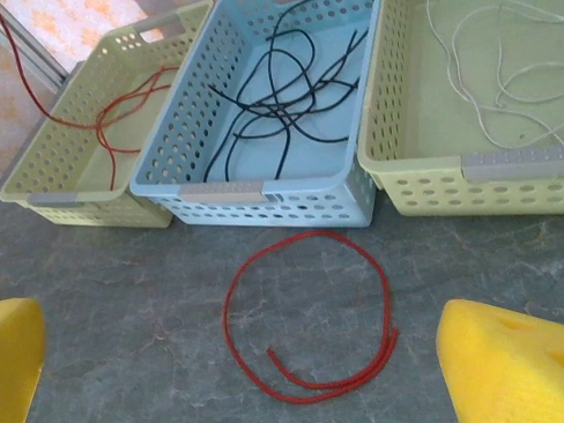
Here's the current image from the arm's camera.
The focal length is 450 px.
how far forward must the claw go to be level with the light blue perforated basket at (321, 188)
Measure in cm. 19.3
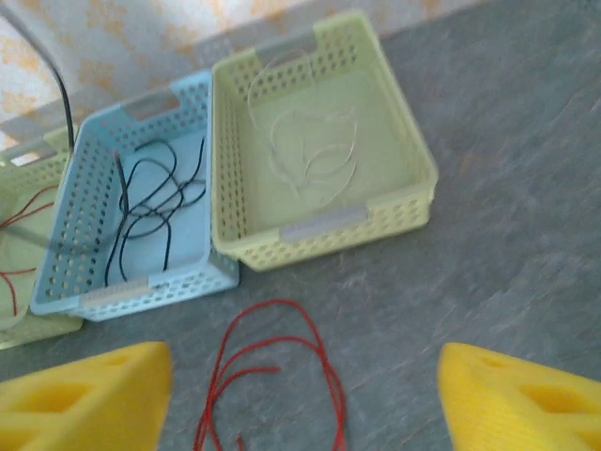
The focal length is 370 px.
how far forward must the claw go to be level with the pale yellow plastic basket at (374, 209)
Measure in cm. 21.5
